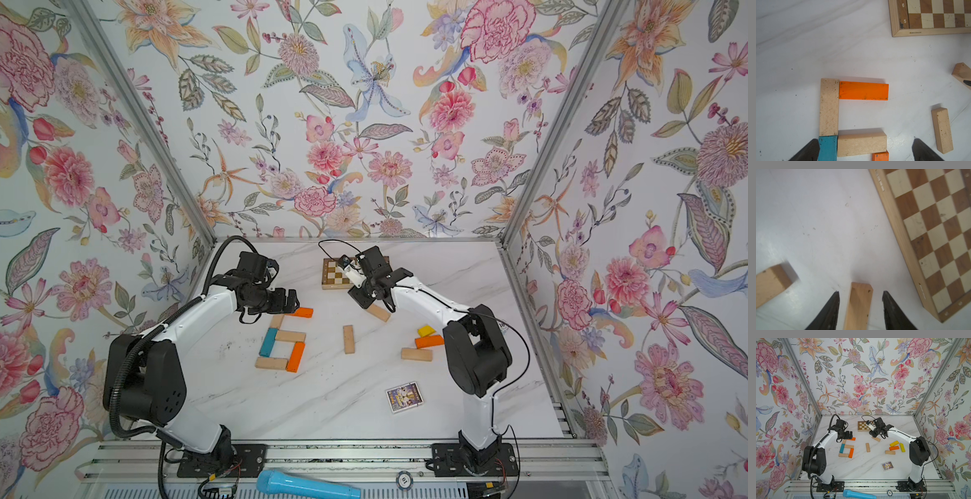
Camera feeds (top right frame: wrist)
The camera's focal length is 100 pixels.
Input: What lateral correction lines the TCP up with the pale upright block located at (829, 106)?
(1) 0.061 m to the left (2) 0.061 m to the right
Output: (1) 0.061 m to the left
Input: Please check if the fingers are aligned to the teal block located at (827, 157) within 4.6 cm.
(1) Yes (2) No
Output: (2) No
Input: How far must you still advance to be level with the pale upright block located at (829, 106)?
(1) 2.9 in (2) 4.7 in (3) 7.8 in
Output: (1) 2.9 in
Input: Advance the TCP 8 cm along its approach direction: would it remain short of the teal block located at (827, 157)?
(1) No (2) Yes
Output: (1) No
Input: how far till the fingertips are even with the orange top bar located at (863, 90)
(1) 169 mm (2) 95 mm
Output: (2) 95 mm
